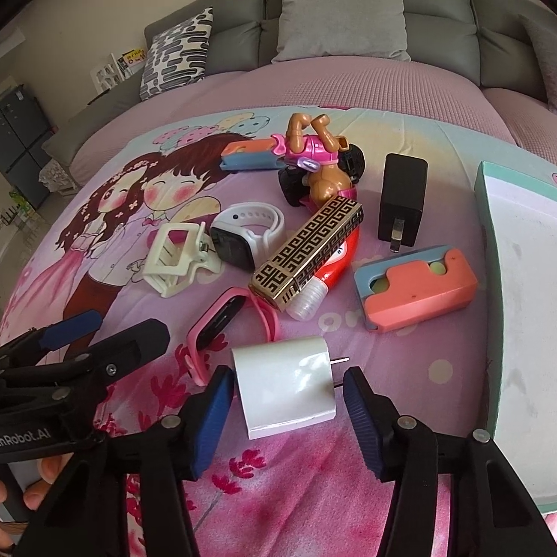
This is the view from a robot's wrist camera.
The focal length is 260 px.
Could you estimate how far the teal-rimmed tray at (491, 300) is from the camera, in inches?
4.6 inches
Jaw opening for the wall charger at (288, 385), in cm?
4.2 centimeters
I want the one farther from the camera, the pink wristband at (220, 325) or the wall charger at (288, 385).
the pink wristband
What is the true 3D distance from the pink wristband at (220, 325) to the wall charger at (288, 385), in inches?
2.5 inches
